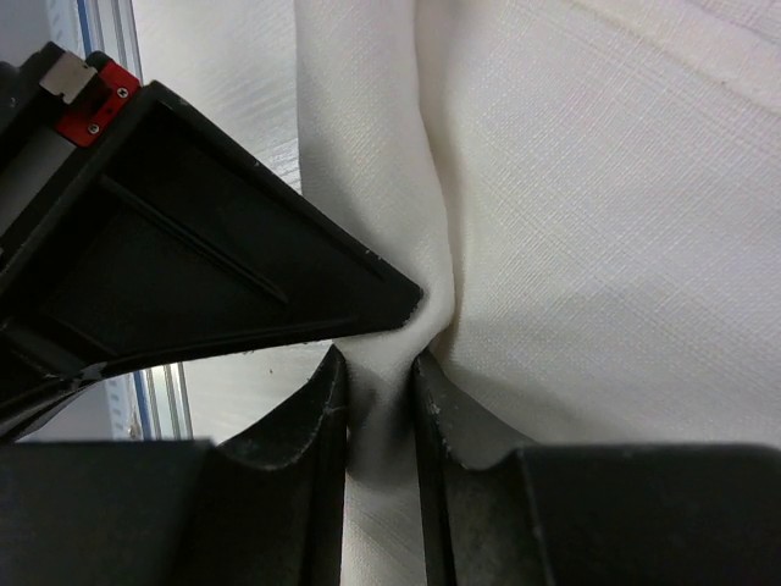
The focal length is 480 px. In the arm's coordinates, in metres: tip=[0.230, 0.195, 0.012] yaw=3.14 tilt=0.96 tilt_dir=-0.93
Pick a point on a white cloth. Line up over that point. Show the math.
White cloth: at (563, 164)
Where the gripper would land: (382, 360)
Gap right in the picture ≈ 0.051 m
Gap up in the picture ≈ 0.056 m
Picture right, in the arm's axes = (cos(yaw), sin(yaw)) = (cos(3.14), sin(3.14)) = (-1.000, 0.002)
Picture up, in the arm's axes = (-sin(yaw), cos(yaw)) = (-0.002, -1.000)
Move = gap right · picture right + gap up · picture up = 0.051 · (-1.000, 0.002) + 0.056 · (-0.002, -1.000) = (-0.051, -0.056) m
Target = tip + move = (0.230, 0.195) + (-0.051, -0.056) = (0.179, 0.139) m
Distance to move = √((-0.051)² + (-0.056)²) = 0.076 m
Lined up to begin with (within 0.02 m)? 0.076 ≥ 0.02, so no
